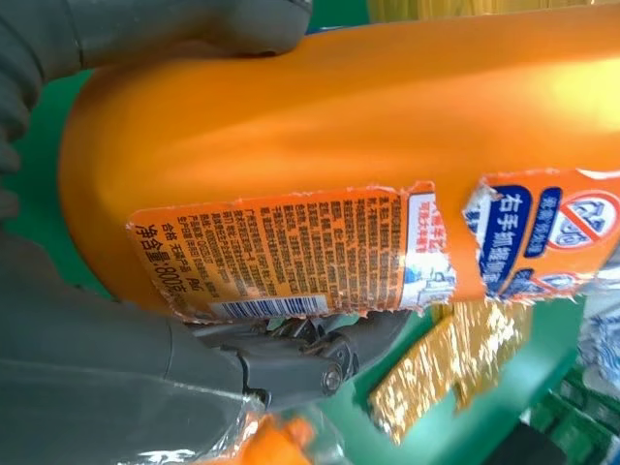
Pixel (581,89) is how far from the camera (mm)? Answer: Approx. 85 mm
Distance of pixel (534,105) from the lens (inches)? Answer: Approx. 3.4 in
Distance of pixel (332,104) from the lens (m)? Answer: Approx. 0.089 m
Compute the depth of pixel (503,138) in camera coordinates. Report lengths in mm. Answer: Approx. 88 mm
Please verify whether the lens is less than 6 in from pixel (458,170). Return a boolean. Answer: True
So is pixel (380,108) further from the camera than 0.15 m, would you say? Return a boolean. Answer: False
